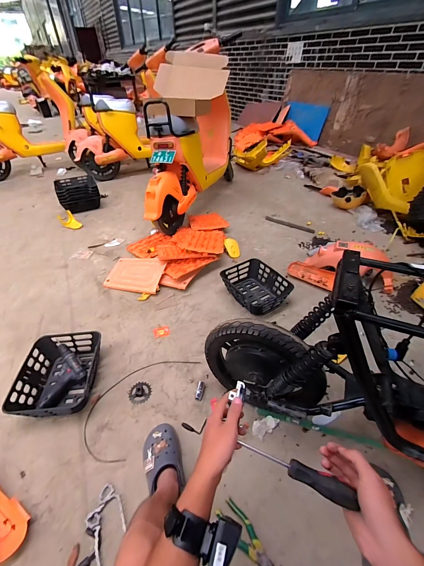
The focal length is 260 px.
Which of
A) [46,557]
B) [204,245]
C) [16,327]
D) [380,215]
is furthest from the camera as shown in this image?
[380,215]

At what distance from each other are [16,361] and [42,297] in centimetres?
40.5

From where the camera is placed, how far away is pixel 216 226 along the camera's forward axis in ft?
6.19

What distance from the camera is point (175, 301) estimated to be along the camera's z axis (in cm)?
137.2

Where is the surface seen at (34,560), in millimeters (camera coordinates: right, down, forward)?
(-461, 720, 669)

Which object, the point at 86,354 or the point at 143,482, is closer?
the point at 143,482

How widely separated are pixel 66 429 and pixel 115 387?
0.20 meters

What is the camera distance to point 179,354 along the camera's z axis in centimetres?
113.2

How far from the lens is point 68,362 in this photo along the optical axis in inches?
40.56

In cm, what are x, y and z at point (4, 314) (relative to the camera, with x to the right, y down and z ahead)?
(-107.3, 16.1, 133.6)

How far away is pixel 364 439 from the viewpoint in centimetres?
88.0

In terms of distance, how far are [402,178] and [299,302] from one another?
154.0cm

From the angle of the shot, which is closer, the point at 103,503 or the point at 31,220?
the point at 103,503

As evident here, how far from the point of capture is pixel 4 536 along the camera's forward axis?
69.7cm

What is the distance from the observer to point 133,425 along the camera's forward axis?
91.5 centimetres

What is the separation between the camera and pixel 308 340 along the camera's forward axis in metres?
1.21

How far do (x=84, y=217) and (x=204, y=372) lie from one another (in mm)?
1757

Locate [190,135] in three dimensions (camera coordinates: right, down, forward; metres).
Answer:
(-0.141, -0.974, 1.710)

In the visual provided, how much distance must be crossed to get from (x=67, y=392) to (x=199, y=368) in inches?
20.22

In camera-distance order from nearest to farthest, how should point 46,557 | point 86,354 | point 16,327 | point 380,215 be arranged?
point 46,557, point 86,354, point 16,327, point 380,215

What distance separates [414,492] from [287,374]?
590 mm

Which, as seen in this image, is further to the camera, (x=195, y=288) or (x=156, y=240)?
(x=156, y=240)

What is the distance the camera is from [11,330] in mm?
1255
